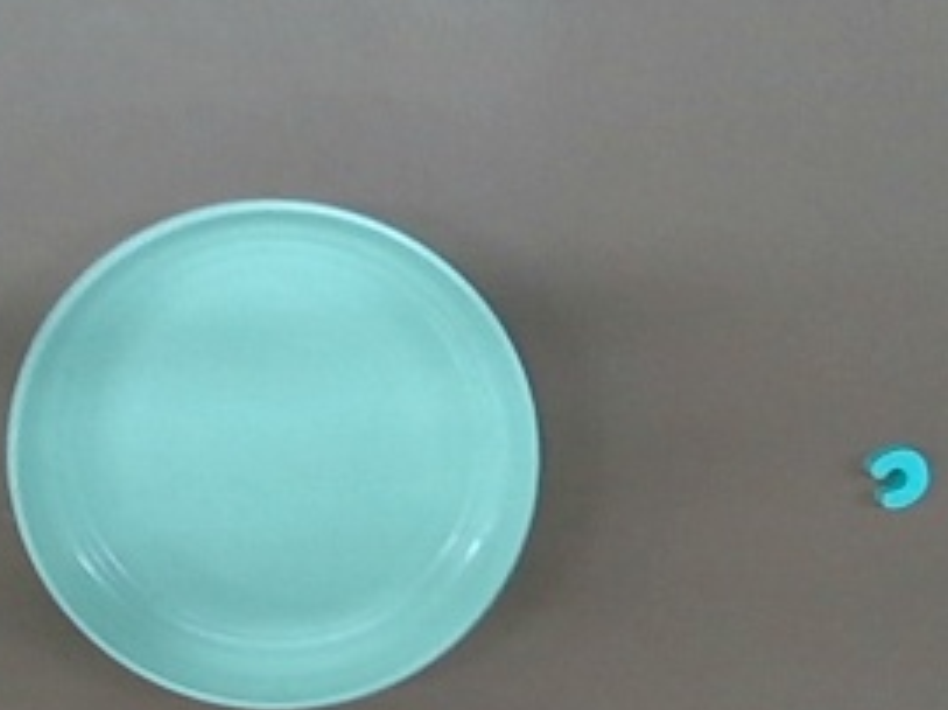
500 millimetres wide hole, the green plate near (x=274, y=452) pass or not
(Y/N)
Y
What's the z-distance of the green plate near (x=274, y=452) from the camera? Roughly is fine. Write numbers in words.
Five hundred twenty-five millimetres
